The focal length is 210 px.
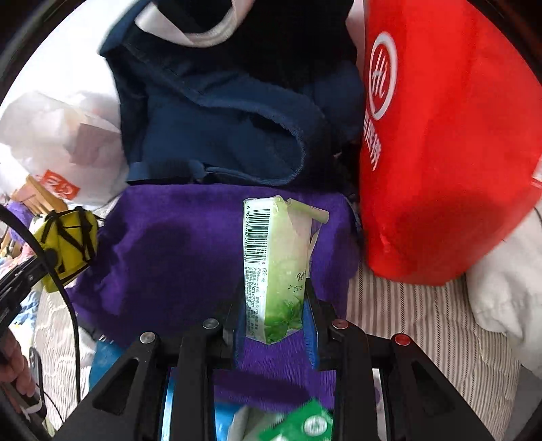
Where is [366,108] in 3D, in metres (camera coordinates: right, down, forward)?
(0.097, -0.129, 0.178)

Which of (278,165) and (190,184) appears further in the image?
(190,184)

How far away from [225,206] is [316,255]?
12.0 cm

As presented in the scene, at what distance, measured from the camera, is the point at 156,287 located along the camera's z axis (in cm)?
20.7

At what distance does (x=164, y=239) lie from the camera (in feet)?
0.792

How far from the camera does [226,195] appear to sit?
0.233m

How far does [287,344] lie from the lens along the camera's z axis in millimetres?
165

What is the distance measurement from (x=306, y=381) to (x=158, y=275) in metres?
0.195

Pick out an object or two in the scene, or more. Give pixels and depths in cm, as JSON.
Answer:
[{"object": "green tissue pack", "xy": [278, 265], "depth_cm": 9.3}, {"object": "red paper bag", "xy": [440, 135], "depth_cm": 6.9}]

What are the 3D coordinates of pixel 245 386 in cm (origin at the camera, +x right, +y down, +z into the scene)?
(-2.4, 12.9, 13.7)

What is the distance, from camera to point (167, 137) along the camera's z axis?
0.260 meters

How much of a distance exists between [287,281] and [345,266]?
0.090m

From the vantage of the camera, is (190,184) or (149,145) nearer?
(190,184)

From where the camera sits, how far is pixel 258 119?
224mm

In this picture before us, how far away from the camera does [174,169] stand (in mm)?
248

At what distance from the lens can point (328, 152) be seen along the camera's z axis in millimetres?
177

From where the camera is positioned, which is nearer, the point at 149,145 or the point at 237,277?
the point at 237,277

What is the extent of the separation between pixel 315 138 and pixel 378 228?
0.087 metres
